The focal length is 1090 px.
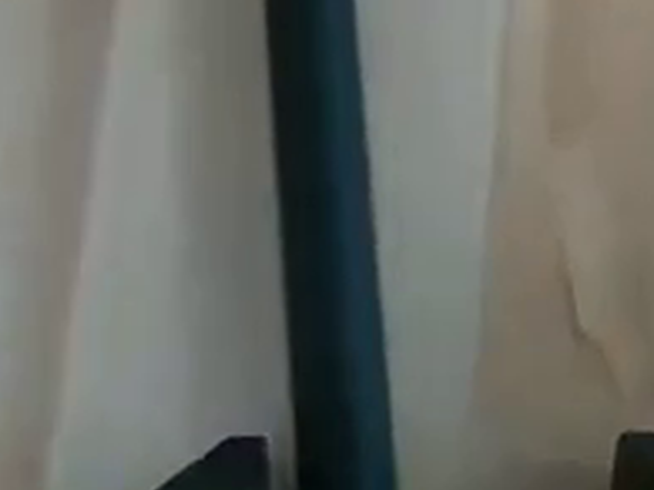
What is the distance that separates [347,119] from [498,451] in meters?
0.038

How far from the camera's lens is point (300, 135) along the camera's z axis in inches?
4.59

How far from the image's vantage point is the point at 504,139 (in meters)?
0.119

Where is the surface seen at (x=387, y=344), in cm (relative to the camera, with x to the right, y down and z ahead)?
(0.6, 1.0, 11.4)

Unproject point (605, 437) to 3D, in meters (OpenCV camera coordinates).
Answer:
(0.029, 0.020, 0.110)

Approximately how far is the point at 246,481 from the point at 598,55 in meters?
0.061

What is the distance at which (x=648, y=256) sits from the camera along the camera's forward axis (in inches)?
4.51

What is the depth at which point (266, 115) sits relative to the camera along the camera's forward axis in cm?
12.1

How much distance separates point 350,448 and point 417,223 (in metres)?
0.025

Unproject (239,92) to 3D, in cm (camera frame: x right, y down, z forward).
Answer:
(-0.9, -1.7, 12.2)

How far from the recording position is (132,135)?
0.121 m

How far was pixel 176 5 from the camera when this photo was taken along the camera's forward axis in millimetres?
125

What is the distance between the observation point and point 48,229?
120 millimetres

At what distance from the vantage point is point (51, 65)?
0.124 metres

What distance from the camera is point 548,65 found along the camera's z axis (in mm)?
120

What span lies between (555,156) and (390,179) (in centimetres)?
1.8
